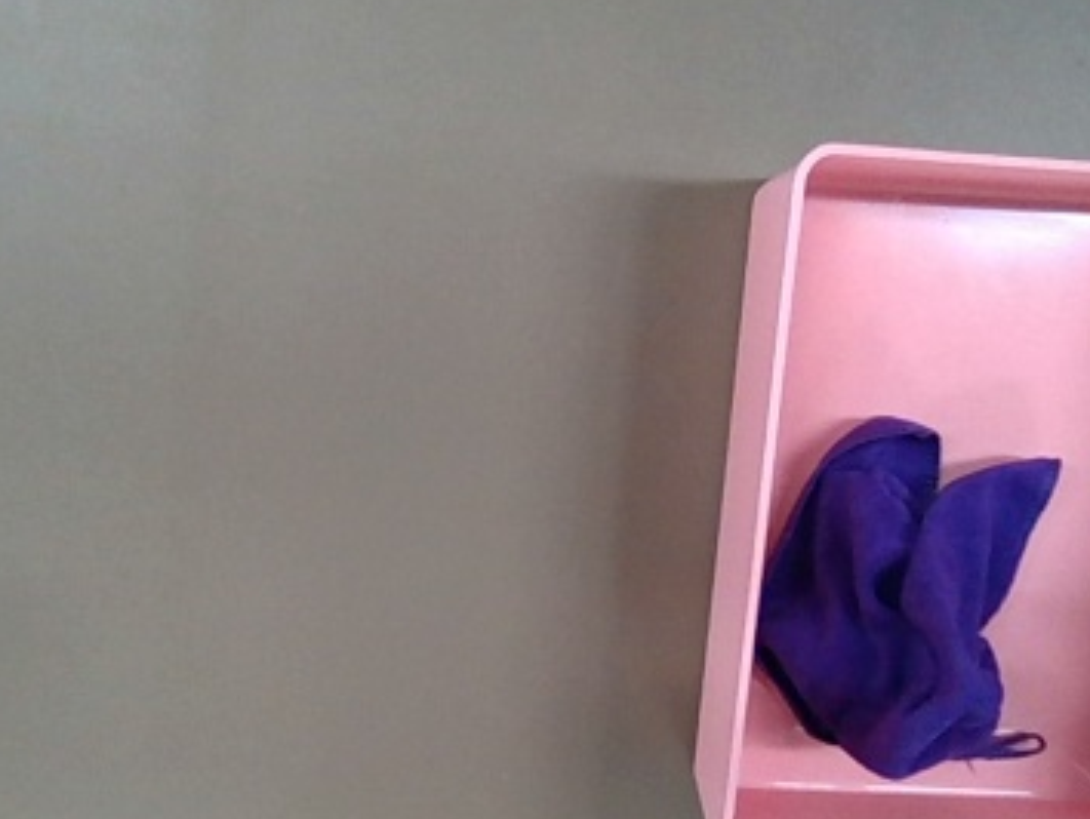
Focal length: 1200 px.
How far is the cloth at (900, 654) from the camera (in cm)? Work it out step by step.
Actual size ≈ 16.4 cm
Opposite edges: (893, 780), (913, 423)
Size in the image = √((913 − 893)² + (780 − 423)²) = 358 px
Depth = focal length × actual size / size in the image = 1200 × 16.4 / 358 = 55.0 cm
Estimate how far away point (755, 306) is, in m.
0.52
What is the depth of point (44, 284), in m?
0.55
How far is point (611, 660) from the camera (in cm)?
59.3
